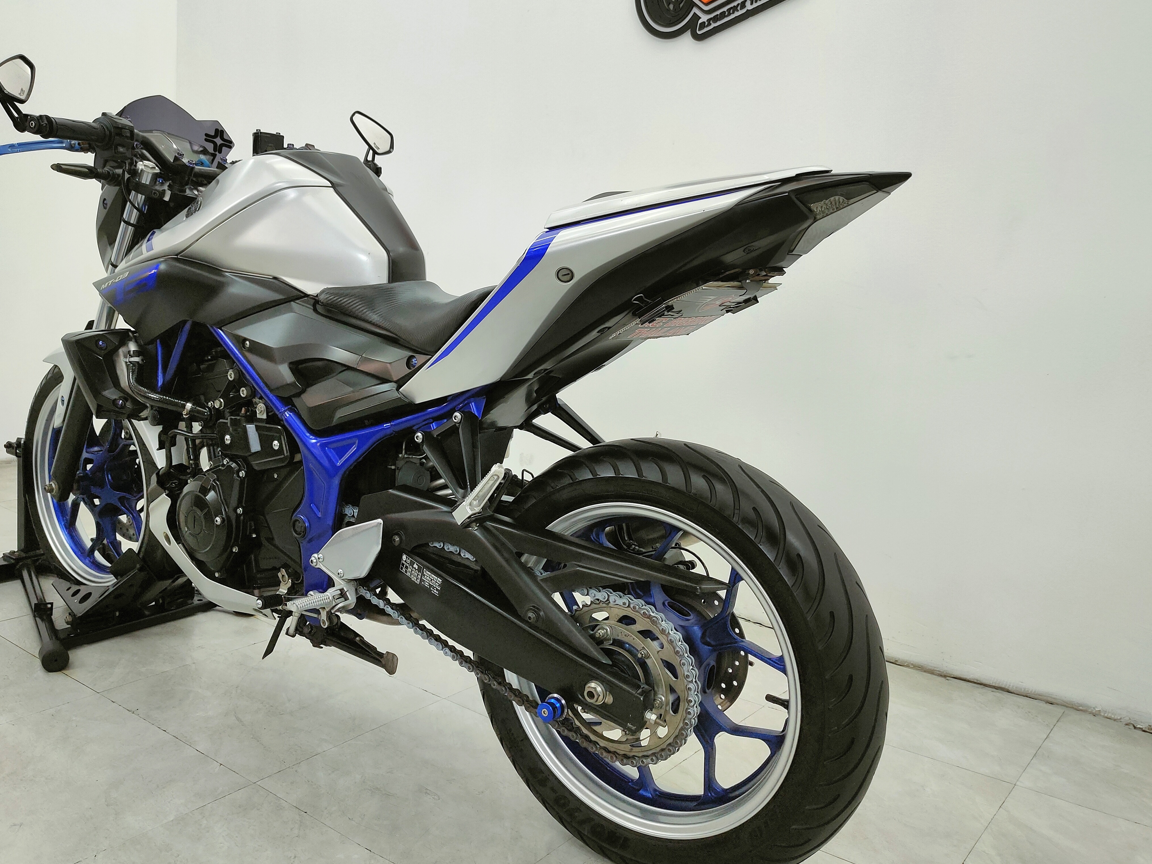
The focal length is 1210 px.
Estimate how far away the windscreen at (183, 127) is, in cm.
235.5
